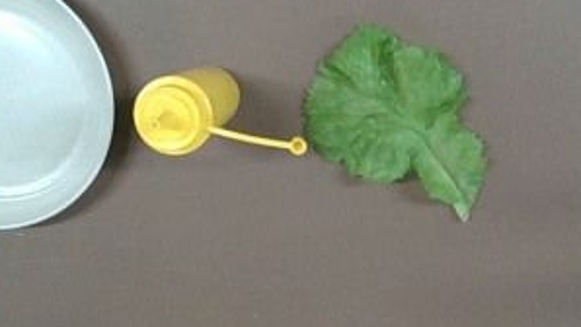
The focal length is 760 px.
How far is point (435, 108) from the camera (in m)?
0.579
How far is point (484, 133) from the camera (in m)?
0.601
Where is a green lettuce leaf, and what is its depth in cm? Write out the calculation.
Position in the image: (383, 100)
Edge pixels: (315, 80), (483, 148)
Size in pixels = √((483 - 315)² + (148 - 80)²) = 181 px
Real size ≈ 14.1 cm
Depth = focal length · real size / size in pixels = 760 · 14.1 / 181 = 59.2 cm
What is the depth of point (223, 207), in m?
0.611
